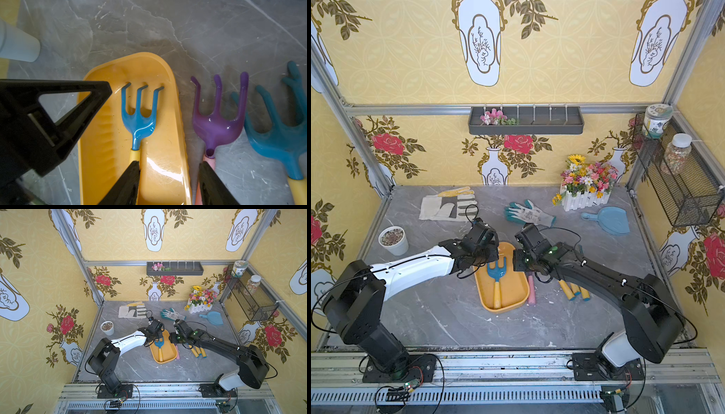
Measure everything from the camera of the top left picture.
In the direction the gripper is pointing, how far off is the purple rake at pixel (217,127)? Answer in a sentence.
Answer: That'd be 7.2 centimeters.
Operator question: is the purple rake at pixel (217,127) on the right of the gripper? Answer yes or no.
Answer: Yes.
